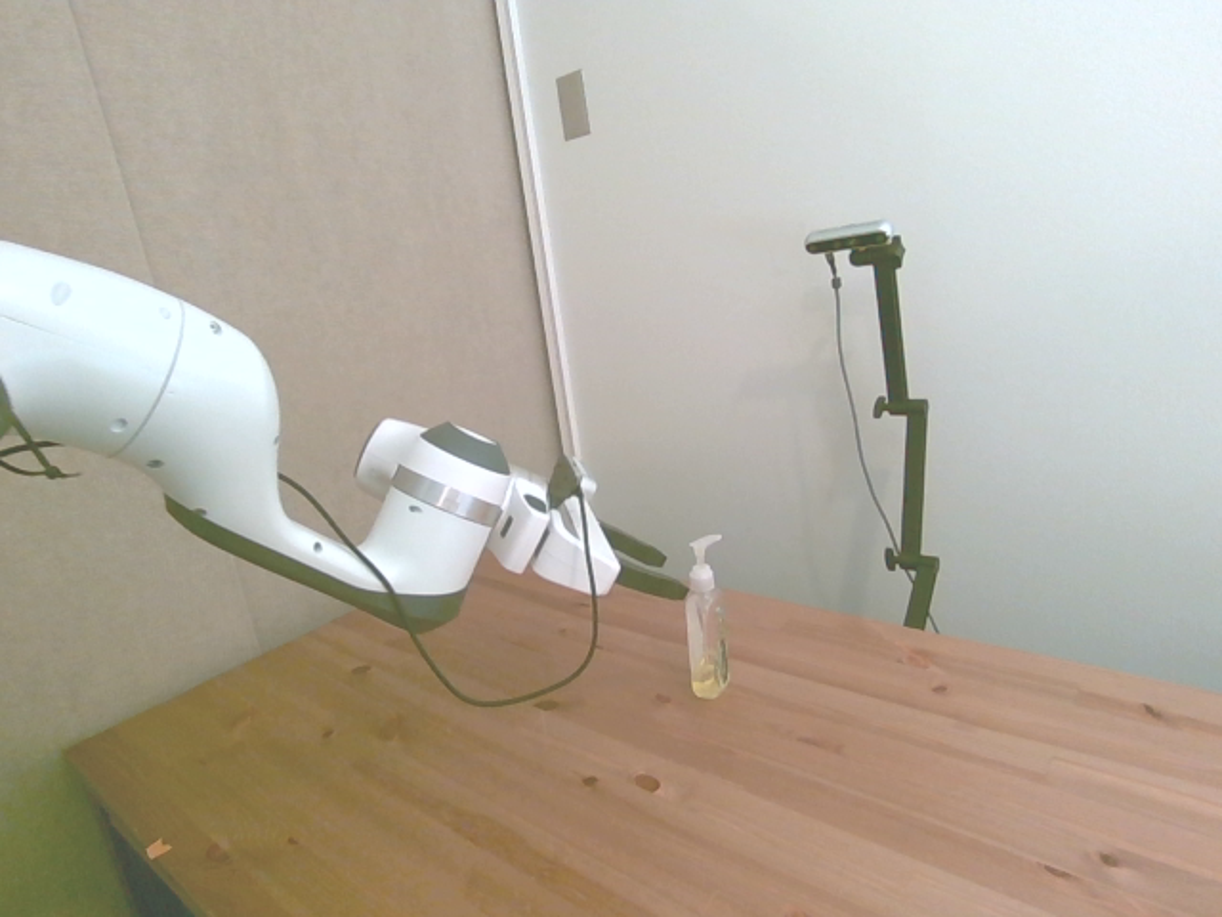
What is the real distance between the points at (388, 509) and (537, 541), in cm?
13.9
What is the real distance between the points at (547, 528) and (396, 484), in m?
0.146
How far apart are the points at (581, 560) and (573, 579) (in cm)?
2.0
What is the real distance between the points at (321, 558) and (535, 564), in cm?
20.4
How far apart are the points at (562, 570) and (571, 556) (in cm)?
1.6
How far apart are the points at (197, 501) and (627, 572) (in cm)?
39.8
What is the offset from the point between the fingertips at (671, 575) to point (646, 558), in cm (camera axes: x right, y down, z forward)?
-2.6, -1.5, 3.1
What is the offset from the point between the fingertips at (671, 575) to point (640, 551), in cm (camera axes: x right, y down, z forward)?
-3.3, -2.4, 2.7
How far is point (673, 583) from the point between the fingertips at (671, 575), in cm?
5.1
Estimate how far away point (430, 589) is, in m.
0.624
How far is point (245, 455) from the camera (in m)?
0.497
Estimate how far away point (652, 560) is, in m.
0.864
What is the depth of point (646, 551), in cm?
86.0
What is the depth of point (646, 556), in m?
0.862
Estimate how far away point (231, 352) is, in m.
0.481
